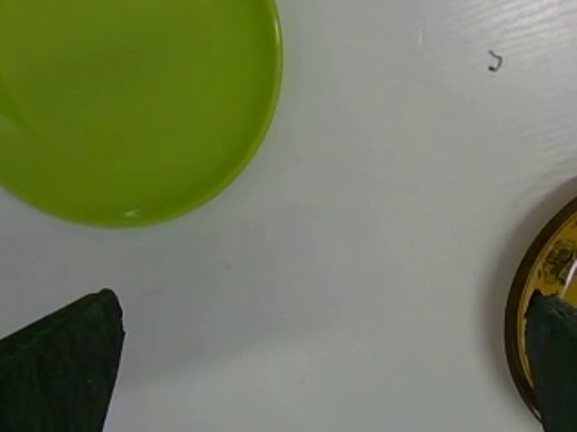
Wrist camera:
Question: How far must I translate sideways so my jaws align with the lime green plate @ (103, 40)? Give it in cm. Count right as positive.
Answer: -10.0

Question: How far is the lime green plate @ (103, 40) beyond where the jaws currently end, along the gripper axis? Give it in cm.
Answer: 17.6

